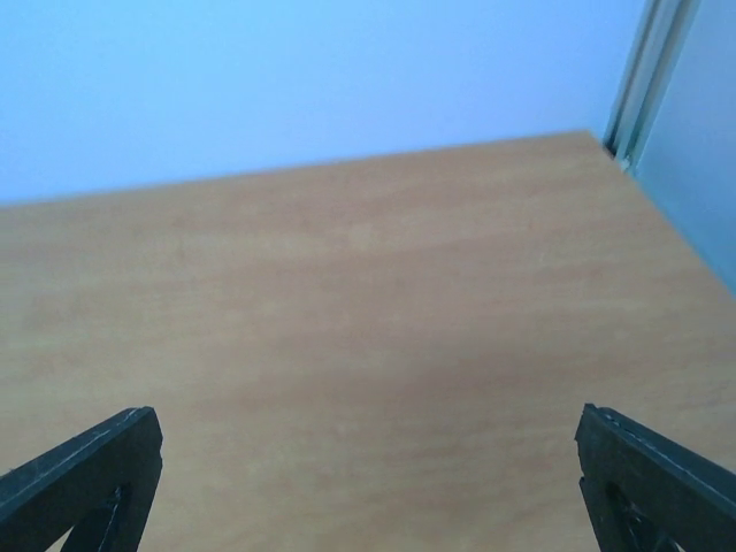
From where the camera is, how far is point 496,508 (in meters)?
0.226

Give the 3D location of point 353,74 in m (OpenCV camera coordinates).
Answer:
(-0.010, -0.185, 0.420)

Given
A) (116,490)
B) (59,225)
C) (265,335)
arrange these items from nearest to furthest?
1. (116,490)
2. (265,335)
3. (59,225)

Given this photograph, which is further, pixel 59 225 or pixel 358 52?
pixel 59 225

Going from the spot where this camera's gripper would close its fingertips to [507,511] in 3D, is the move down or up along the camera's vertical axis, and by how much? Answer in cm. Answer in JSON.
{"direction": "down", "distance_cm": 8.6}

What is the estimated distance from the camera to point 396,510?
230mm

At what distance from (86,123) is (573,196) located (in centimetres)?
45.9

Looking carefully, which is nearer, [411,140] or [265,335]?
[265,335]

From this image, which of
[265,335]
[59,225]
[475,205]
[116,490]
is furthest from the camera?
[59,225]

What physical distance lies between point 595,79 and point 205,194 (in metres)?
0.404

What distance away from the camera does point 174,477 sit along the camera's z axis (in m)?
0.253

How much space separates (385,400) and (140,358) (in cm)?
17.6

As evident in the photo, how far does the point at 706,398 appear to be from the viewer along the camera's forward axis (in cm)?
25.5

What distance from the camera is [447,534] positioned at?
22.0cm

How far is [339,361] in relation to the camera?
0.297m

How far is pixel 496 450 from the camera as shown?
9.70 inches

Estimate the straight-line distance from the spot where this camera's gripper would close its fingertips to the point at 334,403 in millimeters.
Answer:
188

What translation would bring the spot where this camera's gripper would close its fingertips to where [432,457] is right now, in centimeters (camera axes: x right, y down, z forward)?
(3.7, 6.7, 15.2)

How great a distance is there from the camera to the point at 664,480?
0.067 meters

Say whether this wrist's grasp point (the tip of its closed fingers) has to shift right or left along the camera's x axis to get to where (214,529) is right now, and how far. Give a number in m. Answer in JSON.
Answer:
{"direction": "left", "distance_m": 0.078}

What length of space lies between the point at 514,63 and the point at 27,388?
480 millimetres

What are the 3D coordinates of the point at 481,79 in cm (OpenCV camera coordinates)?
(11.3, -18.6, 43.4)

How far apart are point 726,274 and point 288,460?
0.347 m

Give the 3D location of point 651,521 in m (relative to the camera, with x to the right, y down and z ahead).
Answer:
(0.045, 0.039, 0.071)

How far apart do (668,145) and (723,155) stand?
64 mm

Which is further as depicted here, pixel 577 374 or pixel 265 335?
pixel 265 335

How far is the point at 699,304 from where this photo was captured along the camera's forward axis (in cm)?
30.2
